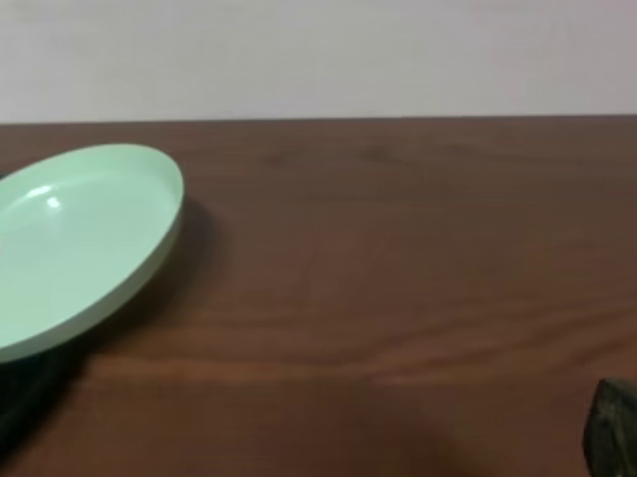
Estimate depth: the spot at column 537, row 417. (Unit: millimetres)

310 millimetres

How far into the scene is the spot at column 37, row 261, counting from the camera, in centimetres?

37.4 centimetres

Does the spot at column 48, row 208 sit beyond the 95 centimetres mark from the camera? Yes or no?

no

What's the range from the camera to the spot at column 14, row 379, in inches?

11.8 inches

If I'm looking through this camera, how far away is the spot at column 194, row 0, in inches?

20.8 inches

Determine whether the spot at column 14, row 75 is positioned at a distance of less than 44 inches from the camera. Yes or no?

yes

